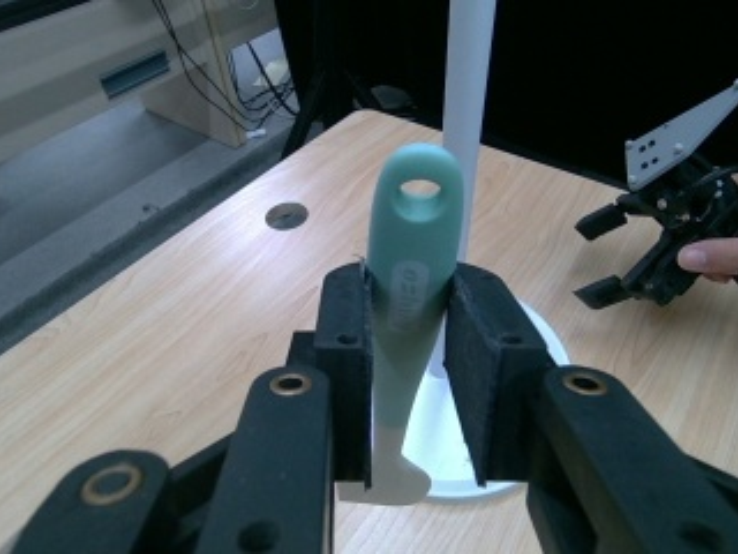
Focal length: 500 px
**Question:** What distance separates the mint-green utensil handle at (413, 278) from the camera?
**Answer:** 4.0 inches

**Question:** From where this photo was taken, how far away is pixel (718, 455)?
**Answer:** 14.2 inches

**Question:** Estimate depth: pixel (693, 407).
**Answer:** 15.3 inches

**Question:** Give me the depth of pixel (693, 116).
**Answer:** 14.2 inches

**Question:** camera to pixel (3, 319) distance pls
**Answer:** 50.8 inches

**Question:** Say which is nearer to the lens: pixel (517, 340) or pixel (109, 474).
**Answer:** pixel (109, 474)

